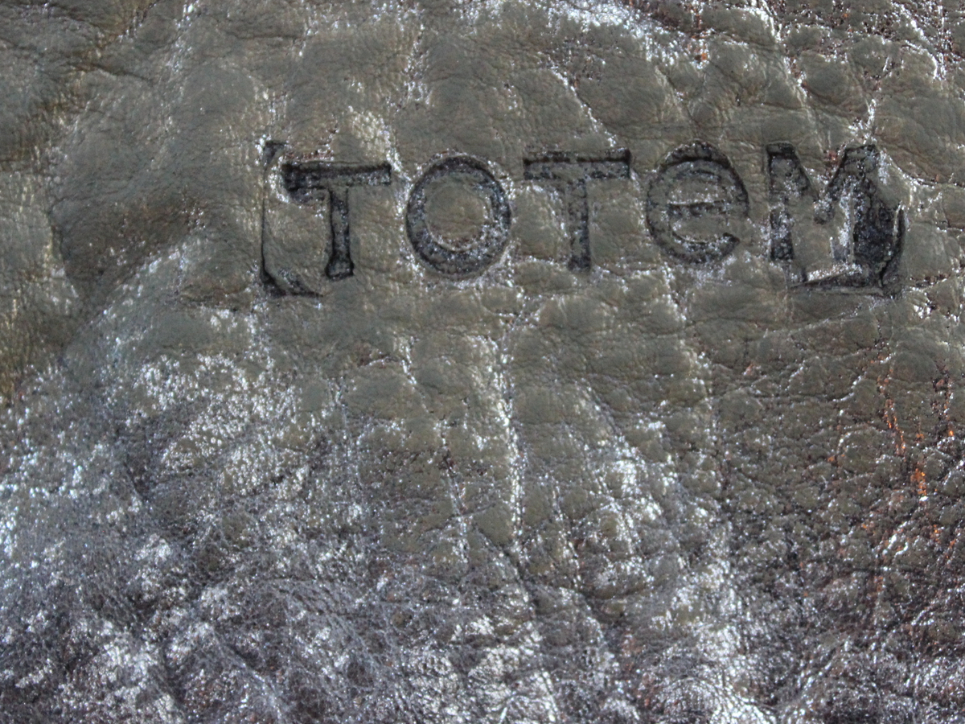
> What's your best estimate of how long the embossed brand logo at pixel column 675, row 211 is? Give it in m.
close to 0.032 m
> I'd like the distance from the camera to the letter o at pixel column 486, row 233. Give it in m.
0.069 m from the camera.
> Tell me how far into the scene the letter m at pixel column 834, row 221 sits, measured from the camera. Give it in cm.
6.9 cm.
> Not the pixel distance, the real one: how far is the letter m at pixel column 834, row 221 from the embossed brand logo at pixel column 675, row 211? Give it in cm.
Estimated: 0.8 cm.
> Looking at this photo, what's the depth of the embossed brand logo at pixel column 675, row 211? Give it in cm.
7.0 cm.
